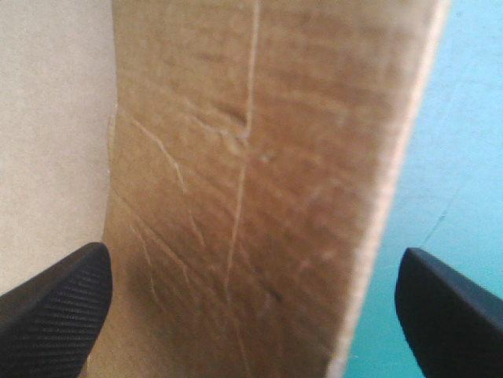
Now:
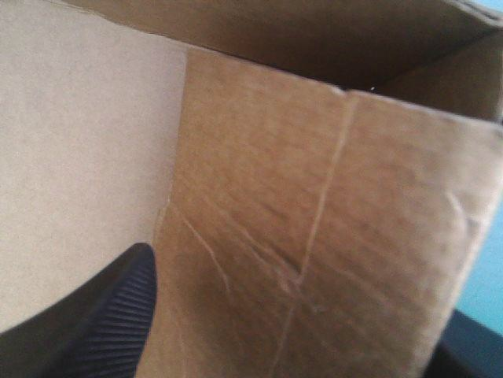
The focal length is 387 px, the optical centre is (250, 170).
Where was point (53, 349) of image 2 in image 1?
on the gripper
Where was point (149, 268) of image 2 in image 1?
on the gripper
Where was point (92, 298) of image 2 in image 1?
on the gripper
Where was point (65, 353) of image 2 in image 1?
on the gripper
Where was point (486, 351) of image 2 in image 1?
on the gripper
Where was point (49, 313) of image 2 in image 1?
on the gripper
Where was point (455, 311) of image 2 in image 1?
on the gripper
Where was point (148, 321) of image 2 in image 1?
on the gripper
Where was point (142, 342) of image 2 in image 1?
on the gripper
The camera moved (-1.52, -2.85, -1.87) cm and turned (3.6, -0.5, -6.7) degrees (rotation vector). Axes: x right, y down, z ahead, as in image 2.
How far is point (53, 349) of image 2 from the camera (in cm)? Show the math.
Match in image 1: it moves with the camera, so can't triangulate
Estimated depth ~ 6.6 cm
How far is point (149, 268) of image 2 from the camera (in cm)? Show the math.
Match in image 1: it moves with the camera, so can't triangulate
Estimated depth ~ 11.3 cm
